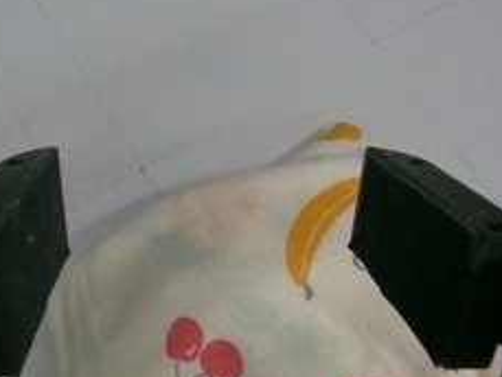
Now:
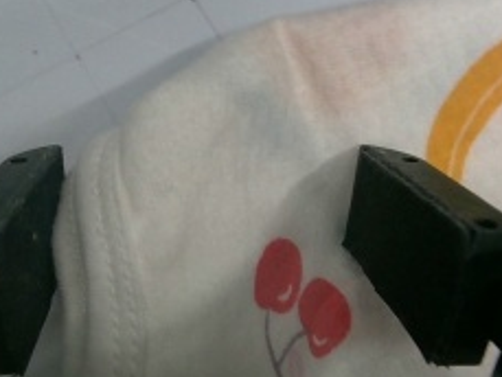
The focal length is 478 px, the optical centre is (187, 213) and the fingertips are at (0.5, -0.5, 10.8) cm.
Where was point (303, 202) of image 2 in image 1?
[202, 295]
